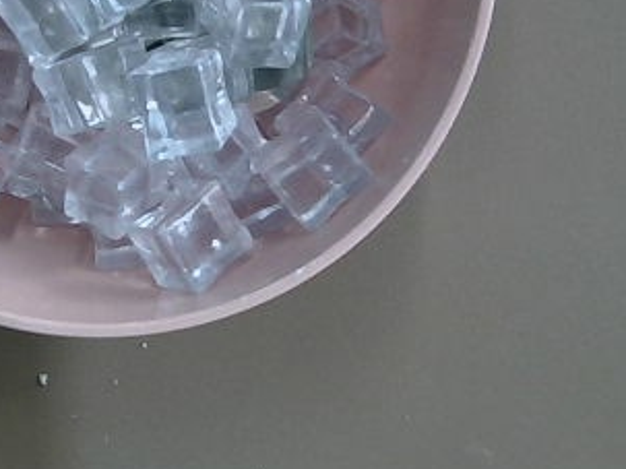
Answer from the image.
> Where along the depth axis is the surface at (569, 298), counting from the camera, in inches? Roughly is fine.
14 inches
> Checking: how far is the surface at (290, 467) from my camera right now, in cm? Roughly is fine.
34 centimeters
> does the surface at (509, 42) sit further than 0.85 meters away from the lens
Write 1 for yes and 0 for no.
0
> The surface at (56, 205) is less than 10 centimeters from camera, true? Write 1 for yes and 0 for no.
0
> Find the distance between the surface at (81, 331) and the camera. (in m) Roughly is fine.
0.23 meters
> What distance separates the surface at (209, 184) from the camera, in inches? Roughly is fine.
10 inches
